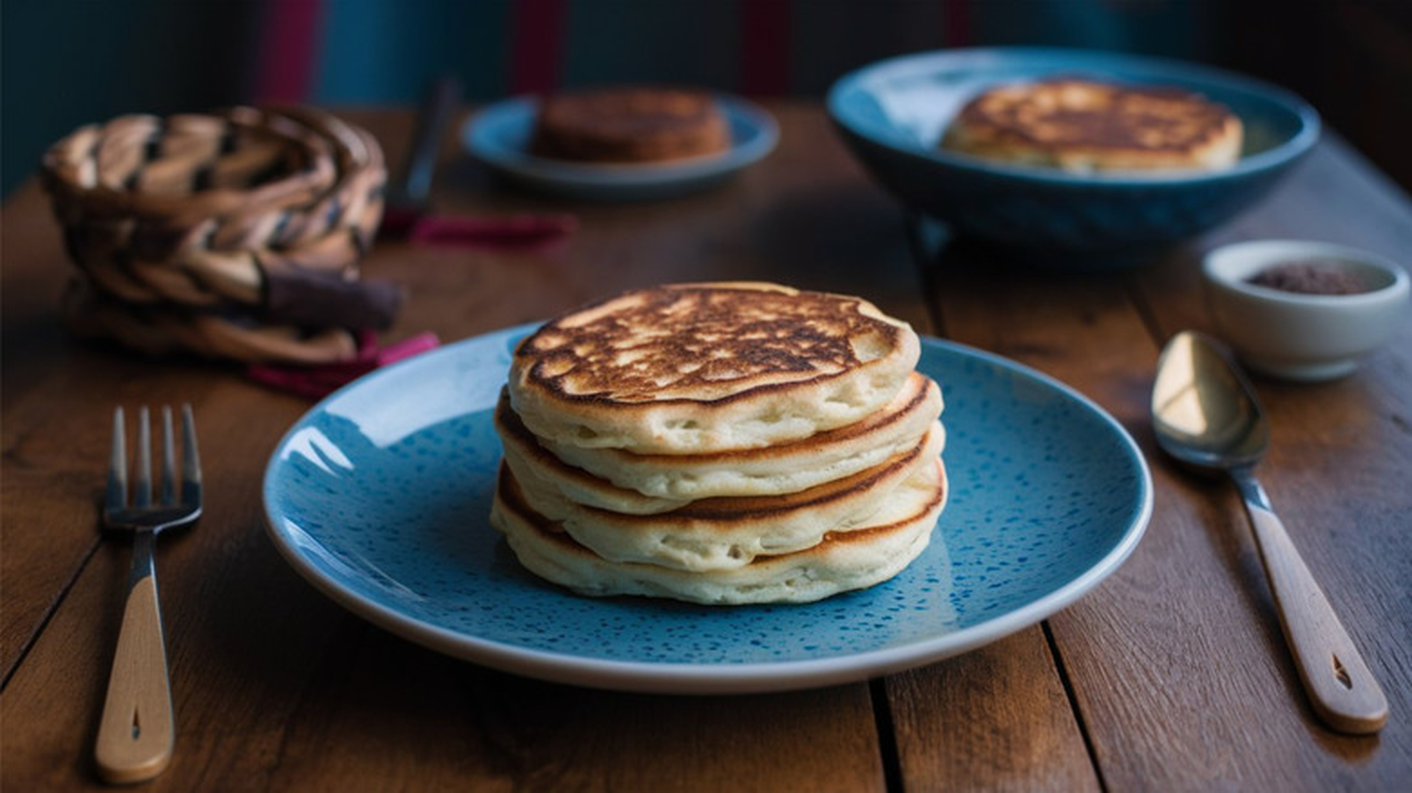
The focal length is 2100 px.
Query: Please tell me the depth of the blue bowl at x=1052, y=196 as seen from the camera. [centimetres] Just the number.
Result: 90
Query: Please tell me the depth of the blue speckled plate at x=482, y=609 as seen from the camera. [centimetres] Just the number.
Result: 61
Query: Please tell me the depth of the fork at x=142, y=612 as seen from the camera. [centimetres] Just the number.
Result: 62
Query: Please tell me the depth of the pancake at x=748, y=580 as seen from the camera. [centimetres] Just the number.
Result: 61
